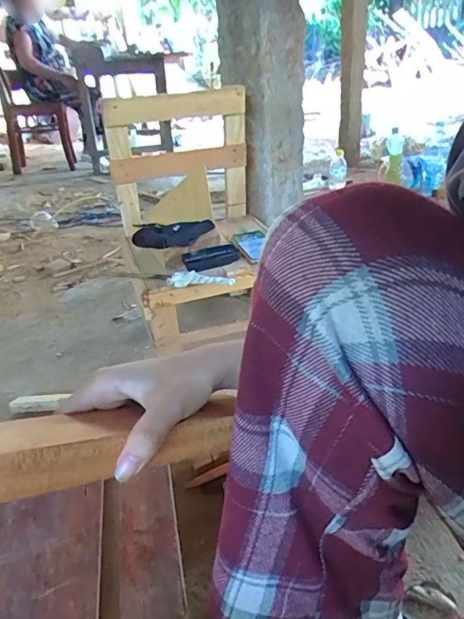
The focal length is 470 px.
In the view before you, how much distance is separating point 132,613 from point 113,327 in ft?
2.811

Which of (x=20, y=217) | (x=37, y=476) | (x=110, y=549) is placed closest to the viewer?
(x=37, y=476)

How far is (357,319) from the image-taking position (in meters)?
0.240

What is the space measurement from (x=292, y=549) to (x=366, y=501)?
0.293 ft

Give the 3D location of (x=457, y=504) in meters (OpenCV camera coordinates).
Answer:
(0.136, 0.117, 0.281)

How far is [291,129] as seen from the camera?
112.5 centimetres

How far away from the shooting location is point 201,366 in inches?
13.95

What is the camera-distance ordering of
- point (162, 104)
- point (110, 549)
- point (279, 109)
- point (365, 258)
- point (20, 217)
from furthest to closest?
point (20, 217) > point (279, 109) > point (162, 104) > point (110, 549) > point (365, 258)

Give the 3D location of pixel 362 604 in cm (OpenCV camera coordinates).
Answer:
(11.2, 25.2, 39.8)

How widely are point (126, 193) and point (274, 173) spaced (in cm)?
36.5

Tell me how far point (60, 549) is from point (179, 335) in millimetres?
513

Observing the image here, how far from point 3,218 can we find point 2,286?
1018mm

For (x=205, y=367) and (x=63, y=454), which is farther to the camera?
(x=205, y=367)

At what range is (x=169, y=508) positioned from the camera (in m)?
0.478

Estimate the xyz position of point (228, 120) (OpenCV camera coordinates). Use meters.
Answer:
(-0.008, -0.419, 1.034)

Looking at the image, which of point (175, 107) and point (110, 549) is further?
point (175, 107)

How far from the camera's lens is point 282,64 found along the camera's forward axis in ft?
3.484

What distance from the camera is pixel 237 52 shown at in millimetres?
1052

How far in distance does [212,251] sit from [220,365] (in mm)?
595

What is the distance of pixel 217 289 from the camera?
888mm

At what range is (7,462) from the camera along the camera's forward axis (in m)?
0.249

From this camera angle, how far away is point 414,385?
9.43 inches

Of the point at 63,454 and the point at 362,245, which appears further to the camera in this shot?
the point at 63,454
